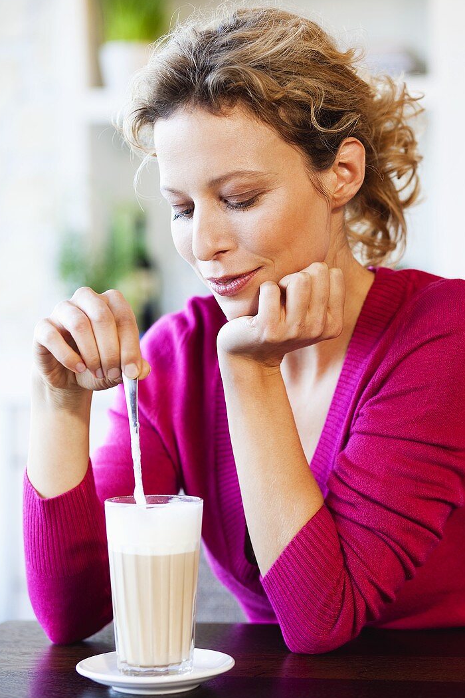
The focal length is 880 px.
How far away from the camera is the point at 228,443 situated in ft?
4.83

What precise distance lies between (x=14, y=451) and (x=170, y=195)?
188 cm

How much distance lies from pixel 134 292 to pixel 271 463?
1965mm

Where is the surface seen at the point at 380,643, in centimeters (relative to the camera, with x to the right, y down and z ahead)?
(18, 36, 107)

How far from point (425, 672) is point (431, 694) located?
0.28ft

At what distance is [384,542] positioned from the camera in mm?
1075

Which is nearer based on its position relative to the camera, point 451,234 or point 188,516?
point 188,516

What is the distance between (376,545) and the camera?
1073 mm

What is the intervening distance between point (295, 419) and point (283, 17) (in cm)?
63

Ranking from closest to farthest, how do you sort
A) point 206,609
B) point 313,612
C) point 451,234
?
point 313,612 → point 206,609 → point 451,234

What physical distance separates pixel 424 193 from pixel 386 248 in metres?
1.31

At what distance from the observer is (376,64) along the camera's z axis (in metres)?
1.91

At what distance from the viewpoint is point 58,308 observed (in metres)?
1.10

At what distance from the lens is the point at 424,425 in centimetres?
111

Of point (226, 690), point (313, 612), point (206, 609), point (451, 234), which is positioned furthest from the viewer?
point (451, 234)

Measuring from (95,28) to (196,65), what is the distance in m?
1.97

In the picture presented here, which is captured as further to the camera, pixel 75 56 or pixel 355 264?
pixel 75 56

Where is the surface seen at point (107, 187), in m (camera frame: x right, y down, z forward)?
(-0.44, -0.57, 3.08)

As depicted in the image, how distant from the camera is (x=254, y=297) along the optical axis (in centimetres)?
123

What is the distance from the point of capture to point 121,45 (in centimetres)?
287

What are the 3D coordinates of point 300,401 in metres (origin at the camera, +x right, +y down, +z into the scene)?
(0.11, 0.09, 1.47)

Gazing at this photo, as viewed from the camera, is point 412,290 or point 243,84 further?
point 412,290

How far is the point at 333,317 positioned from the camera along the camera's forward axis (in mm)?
1171
